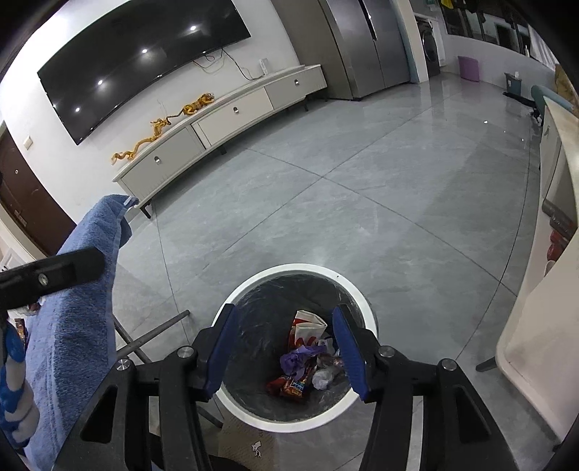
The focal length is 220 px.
Query: Distance from camera: which is greater, pixel (265, 425) or the purple wrapper @ (300, 357)?
Result: The purple wrapper @ (300, 357).
Query: Which is nearer in depth, the red snack pack @ (291, 388) or pixel (266, 82)?
Result: The red snack pack @ (291, 388).
Query: From the camera, how far is pixel (322, 338)?
Result: 0.429 m.
Query: Depth reading at pixel (355, 69)?
Result: 1.248 m.
Query: Who is nearer to the camera, pixel (439, 325) or pixel (385, 221)?
Result: Pixel (439, 325).
Query: In this picture, how far from the camera is pixel (260, 221)?
Result: 0.899 m.
